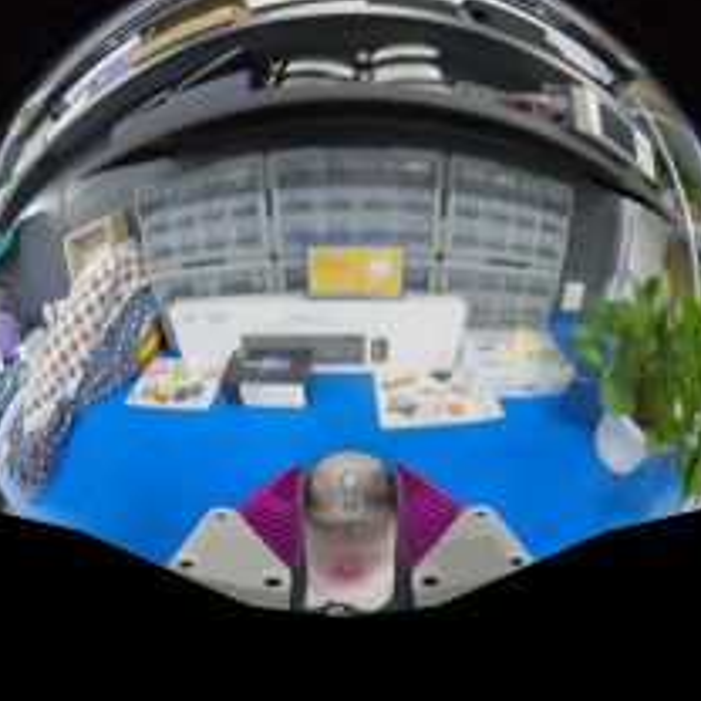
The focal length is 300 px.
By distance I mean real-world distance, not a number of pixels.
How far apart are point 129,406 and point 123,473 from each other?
0.171 meters

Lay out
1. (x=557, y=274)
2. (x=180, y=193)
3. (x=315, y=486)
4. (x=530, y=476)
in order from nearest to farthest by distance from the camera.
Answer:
(x=315, y=486) < (x=530, y=476) < (x=180, y=193) < (x=557, y=274)

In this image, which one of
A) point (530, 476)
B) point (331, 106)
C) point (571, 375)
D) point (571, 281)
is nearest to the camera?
point (331, 106)

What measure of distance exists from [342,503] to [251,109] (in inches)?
15.98

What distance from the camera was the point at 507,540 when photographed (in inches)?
2.76

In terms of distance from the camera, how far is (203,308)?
1.573ft

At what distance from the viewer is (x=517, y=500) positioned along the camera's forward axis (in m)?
0.308

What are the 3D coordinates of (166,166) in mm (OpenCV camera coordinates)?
(-453, -457, 510)

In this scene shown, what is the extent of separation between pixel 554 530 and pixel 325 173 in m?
0.621

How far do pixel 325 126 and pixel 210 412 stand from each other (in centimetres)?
61.0

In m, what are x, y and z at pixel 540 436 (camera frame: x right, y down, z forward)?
(0.313, 0.141, 0.394)

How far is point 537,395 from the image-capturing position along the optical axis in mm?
473

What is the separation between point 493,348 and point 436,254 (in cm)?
19.5

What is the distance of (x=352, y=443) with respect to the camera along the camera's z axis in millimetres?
410

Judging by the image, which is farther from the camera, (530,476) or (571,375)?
(571,375)

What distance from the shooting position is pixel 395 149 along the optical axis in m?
0.379

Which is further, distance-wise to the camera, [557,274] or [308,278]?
[557,274]

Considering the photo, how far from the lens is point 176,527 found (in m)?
0.275

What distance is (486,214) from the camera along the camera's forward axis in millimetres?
439

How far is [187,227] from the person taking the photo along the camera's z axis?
456mm

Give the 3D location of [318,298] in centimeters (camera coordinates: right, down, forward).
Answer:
(-5.1, -8.3, 46.2)

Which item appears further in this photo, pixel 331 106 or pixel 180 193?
pixel 180 193

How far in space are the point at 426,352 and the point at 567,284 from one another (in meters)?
0.553
